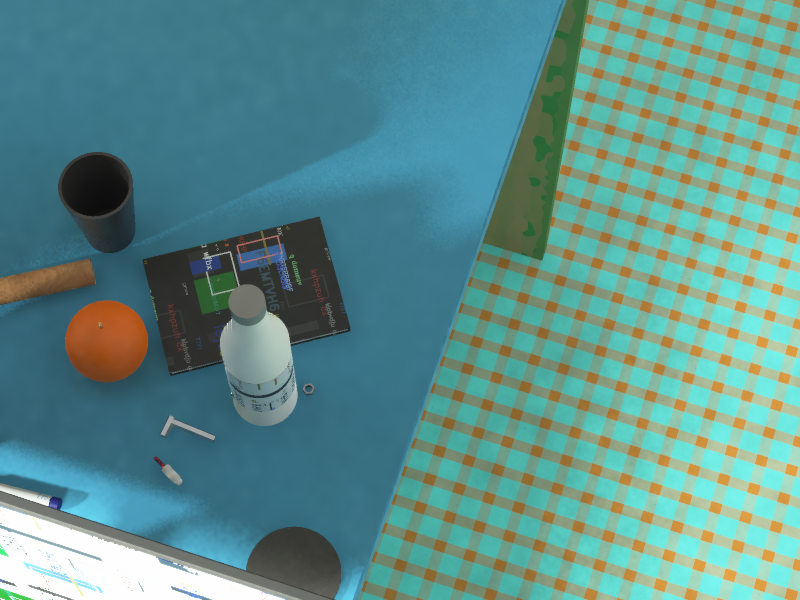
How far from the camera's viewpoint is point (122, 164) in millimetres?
1776

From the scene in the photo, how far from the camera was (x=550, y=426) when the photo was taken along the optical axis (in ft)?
8.822

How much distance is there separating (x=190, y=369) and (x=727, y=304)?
3.804 feet

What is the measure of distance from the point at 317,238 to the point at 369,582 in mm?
876

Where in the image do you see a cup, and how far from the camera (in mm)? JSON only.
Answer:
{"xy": [98, 196], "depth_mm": 1842}

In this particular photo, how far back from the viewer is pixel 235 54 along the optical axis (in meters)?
1.934

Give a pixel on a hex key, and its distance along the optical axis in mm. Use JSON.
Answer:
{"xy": [185, 428], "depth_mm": 1778}

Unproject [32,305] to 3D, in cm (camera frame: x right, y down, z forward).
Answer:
(-34.7, 0.5, 183.2)

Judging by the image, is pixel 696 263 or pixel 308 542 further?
pixel 696 263

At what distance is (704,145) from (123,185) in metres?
1.264

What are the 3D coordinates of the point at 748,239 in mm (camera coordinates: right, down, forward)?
(502, -87, 2796)

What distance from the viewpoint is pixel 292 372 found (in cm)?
172.4

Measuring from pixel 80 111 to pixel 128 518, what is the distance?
41.9cm

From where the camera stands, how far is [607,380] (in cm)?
271.5

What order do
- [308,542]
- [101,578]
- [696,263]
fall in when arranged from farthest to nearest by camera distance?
[696,263] > [308,542] > [101,578]

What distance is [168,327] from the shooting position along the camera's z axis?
5.950 feet

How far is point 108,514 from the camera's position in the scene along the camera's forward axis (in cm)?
175.5

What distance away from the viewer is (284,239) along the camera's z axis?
184.7cm

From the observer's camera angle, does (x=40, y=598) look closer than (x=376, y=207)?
Yes
